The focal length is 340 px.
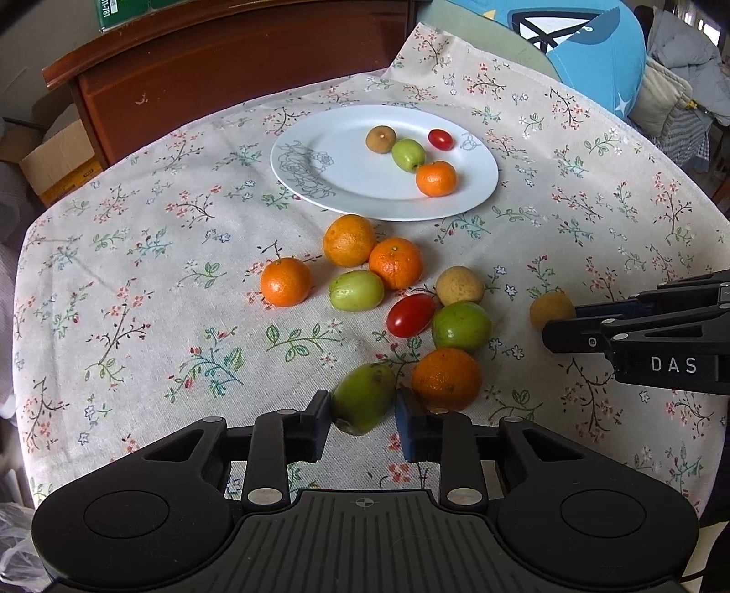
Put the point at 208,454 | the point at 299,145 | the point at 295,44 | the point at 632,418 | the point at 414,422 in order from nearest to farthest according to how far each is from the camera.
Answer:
1. the point at 208,454
2. the point at 414,422
3. the point at 632,418
4. the point at 299,145
5. the point at 295,44

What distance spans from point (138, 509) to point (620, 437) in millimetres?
233

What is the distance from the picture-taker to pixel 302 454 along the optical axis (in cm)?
10.5

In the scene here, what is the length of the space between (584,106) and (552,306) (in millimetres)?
265

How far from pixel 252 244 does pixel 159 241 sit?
0.083 metres

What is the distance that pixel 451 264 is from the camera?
0.745ft

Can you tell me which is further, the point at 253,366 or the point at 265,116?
the point at 265,116

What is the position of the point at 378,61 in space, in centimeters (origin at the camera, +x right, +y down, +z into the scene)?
(1.8, -36.7, 39.4)

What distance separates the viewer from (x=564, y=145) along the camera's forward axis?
306 mm

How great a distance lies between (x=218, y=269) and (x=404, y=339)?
0.442 ft

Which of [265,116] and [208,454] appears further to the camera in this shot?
[265,116]

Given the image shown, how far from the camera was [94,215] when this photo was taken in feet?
0.825

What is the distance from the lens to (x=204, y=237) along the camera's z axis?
23.5 centimetres

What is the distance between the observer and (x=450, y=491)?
0.206 feet

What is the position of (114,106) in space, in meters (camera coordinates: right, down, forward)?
(-0.273, -0.227, 0.239)

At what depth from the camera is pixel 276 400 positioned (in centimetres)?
17.1

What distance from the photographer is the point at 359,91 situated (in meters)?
0.386

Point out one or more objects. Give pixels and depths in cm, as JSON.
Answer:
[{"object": "oblong green fruit", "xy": [364, 403], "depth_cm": 14.3}, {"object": "pebbly-skinned orange", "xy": [447, 377], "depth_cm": 15.3}, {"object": "glossy red tomato", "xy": [411, 314], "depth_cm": 18.5}]
